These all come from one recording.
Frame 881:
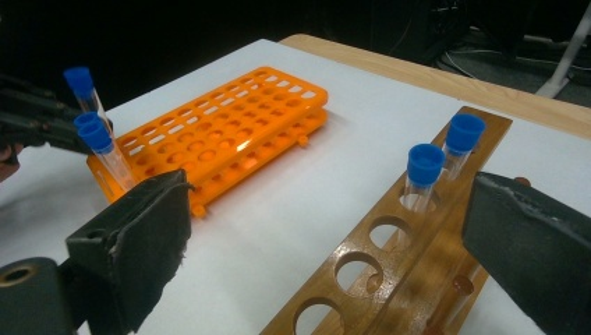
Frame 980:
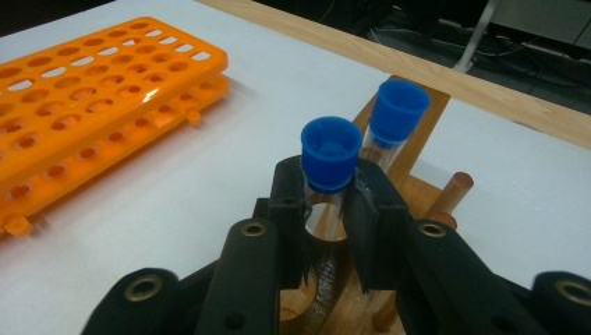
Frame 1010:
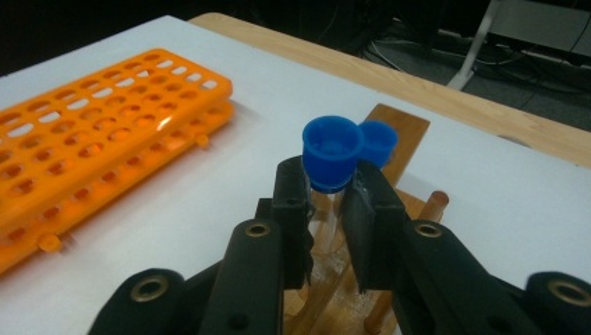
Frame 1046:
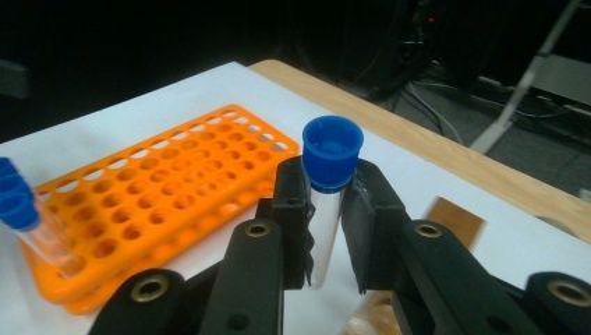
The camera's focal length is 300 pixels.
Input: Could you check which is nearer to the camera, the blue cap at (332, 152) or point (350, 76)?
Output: blue cap at (332, 152)
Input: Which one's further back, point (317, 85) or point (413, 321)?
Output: point (317, 85)
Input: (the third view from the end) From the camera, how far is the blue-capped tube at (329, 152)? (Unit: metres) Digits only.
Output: 0.074
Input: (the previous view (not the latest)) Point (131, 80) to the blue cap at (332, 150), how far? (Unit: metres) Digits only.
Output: 0.289
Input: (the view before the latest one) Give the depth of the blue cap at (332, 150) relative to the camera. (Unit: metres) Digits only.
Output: 0.075
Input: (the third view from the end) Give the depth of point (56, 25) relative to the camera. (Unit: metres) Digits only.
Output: 0.391
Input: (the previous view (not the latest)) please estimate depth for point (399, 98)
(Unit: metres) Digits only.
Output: 0.387
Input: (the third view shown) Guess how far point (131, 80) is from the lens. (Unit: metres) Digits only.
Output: 0.295
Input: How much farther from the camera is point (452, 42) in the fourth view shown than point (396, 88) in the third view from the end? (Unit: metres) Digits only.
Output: 1.602
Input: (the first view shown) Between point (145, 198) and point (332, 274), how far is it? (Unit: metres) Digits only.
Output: 0.104
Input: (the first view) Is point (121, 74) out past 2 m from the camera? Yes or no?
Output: No.
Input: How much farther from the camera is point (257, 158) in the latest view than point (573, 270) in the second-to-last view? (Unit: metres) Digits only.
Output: 0.107
